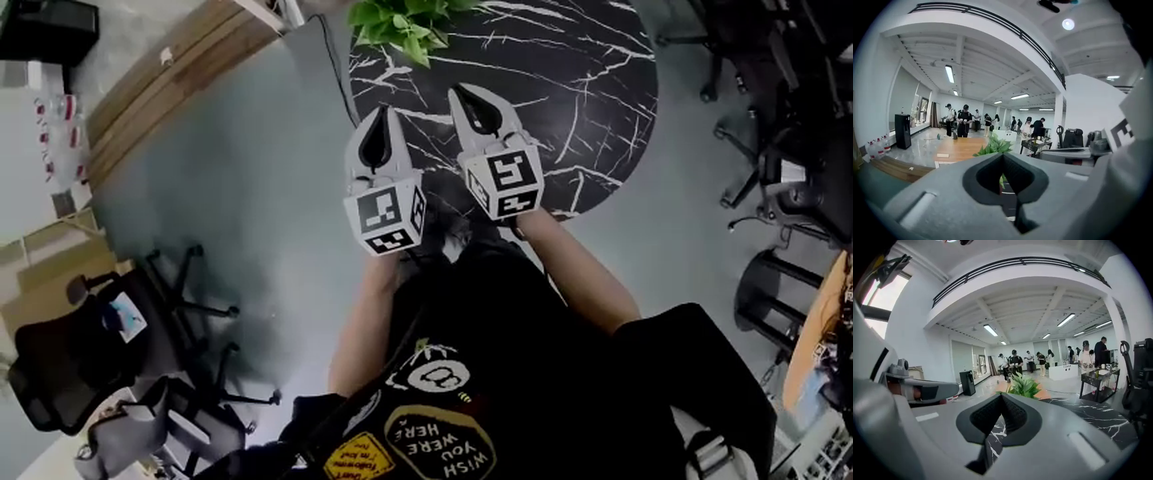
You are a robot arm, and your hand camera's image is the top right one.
Order the spot at pixel (x=1060, y=101) and the spot at pixel (x=971, y=85) by distance to the camera: which is closest?

the spot at pixel (x=1060, y=101)

Depth ordering question: the spot at pixel (x=1033, y=62) in front of the spot at pixel (x=1022, y=83) relative to the camera? Write 1 for yes and 0 for no.

1

From the camera, how far is the spot at pixel (x=947, y=80)? Round it.

2.6 metres

The spot at pixel (x=978, y=88) is how far from the camera? Round it.

3.8 metres

Depth reading at the spot at pixel (x=946, y=144)? Round it.

1.1 metres

distance the spot at pixel (x=1022, y=83) and the spot at pixel (x=1033, y=62)
Round it.

1.4 metres

